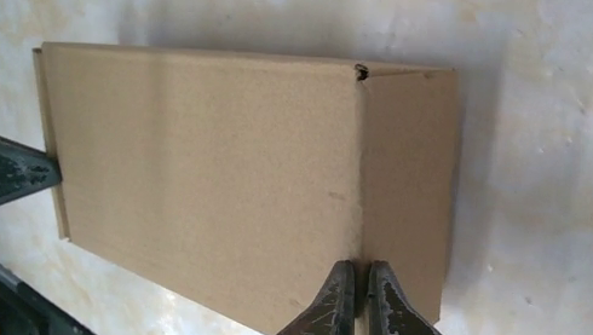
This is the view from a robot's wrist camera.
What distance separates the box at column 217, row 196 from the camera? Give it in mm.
183 mm
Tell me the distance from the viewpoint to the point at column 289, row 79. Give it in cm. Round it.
15 cm
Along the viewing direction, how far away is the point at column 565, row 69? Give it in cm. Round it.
16 cm
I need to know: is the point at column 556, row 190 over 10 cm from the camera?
Yep
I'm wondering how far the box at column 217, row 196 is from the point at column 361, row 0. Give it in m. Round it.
0.09 m
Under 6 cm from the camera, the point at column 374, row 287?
Nope
